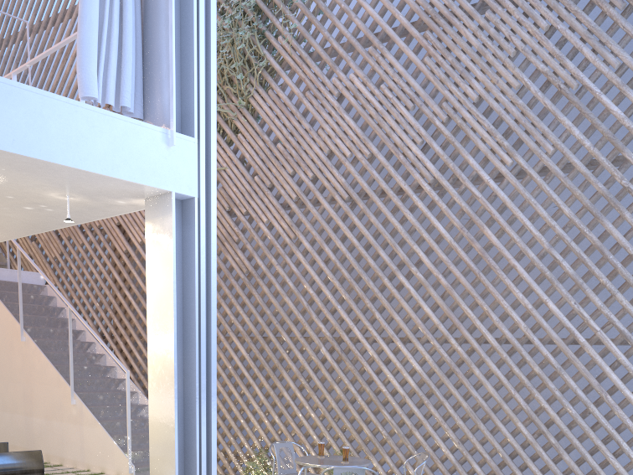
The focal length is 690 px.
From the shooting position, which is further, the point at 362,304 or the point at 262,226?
the point at 362,304

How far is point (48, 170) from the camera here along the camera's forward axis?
2.05 m

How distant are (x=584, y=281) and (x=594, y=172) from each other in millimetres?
474

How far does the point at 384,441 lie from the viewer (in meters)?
3.74

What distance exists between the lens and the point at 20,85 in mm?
1951

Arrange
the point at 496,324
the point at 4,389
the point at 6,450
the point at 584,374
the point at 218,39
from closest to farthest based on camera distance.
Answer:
the point at 6,450
the point at 584,374
the point at 496,324
the point at 218,39
the point at 4,389

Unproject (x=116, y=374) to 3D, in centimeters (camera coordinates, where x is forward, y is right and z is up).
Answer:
(518, -149, -98)

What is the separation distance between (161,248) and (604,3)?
2.26m

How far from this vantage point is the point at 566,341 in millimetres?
3220

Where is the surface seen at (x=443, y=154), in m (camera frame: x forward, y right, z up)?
(3.75, 0.63, 0.38)

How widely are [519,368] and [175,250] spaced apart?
1901mm

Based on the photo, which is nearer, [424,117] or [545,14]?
[545,14]

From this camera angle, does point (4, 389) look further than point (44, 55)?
Yes

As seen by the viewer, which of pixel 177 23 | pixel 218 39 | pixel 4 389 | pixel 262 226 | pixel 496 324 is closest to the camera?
pixel 177 23

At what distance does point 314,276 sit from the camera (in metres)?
4.15

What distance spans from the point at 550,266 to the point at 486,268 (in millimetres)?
325

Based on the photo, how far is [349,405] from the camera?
3.86 m

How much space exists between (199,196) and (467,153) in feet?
5.84

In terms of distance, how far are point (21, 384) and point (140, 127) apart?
11.5 ft

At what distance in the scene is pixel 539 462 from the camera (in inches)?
169

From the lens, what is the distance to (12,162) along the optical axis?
1992 millimetres

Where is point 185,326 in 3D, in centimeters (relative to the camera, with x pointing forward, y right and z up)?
(225, -42, -27)

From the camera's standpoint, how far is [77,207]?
2.50 metres
